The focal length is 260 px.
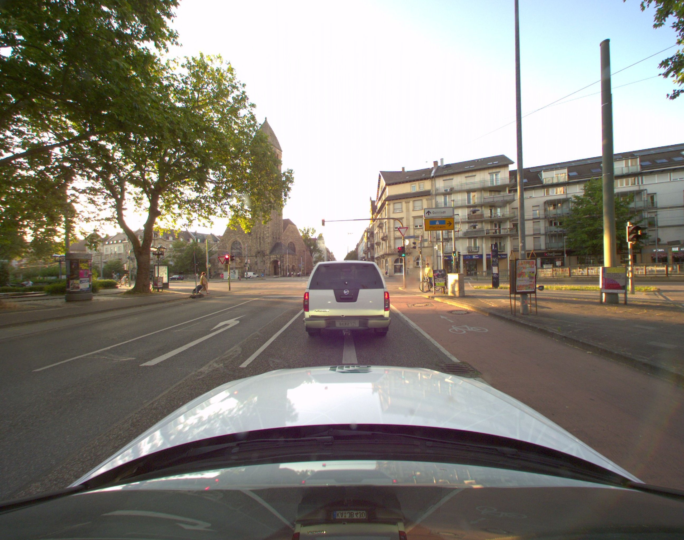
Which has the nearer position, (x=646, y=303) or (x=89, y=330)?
(x=89, y=330)

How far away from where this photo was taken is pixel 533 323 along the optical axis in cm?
585

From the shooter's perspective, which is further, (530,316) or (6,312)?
(6,312)

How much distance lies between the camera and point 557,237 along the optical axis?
44.0 metres

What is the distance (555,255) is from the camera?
43665 mm

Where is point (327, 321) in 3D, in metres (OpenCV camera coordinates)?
(-0.39, 1.04, 5.13)

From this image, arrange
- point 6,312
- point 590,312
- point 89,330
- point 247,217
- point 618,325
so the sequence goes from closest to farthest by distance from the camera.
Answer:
point 618,325 → point 590,312 → point 89,330 → point 6,312 → point 247,217

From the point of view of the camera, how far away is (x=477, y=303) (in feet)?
29.3

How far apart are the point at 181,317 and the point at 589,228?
160 ft

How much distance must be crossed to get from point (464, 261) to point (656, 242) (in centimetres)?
2683

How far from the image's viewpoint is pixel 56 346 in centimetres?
587

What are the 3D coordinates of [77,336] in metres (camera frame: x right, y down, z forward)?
(-7.17, 1.80, 6.83)

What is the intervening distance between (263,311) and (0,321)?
9.31 metres

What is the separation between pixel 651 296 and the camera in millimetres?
11132

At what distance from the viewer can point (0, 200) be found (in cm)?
1439

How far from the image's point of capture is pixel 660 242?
127 ft

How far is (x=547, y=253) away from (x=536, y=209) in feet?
26.1

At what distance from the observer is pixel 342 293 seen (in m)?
5.15

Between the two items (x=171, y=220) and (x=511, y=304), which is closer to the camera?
(x=511, y=304)

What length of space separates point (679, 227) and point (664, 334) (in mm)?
54913

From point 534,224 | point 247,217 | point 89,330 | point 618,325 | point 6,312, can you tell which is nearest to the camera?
point 618,325

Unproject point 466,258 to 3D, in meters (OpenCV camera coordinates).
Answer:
(21.53, -1.81, 46.13)

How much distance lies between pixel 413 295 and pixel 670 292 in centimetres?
1227
